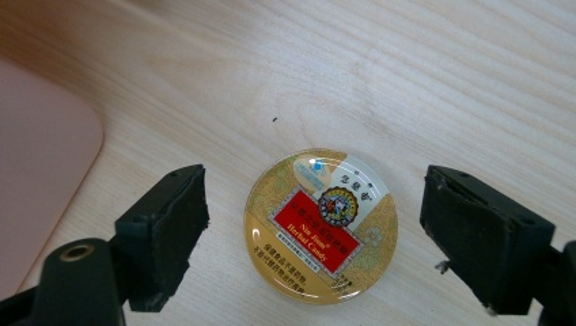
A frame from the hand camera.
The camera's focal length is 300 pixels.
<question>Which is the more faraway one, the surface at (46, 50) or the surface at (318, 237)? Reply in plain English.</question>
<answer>Seen from the camera, of the surface at (46, 50) and the surface at (318, 237) the further one is the surface at (46, 50).</answer>
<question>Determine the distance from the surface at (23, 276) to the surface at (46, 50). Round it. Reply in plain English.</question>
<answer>A string stretched from the surface at (23, 276) to the surface at (46, 50) would measure 12 centimeters.</answer>
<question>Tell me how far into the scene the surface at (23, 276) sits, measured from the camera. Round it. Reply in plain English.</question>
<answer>In camera coordinates, the surface at (23, 276) has a depth of 15 centimeters.</answer>
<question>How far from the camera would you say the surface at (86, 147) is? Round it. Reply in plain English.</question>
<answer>Looking through the camera, the surface at (86, 147) is about 16 centimeters away.</answer>
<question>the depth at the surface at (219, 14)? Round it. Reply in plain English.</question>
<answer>The z-distance from the camera to the surface at (219, 14) is 17 centimeters.</answer>
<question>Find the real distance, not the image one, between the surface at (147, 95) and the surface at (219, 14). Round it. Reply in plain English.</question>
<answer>The surface at (147, 95) and the surface at (219, 14) are 6 centimeters apart.</answer>
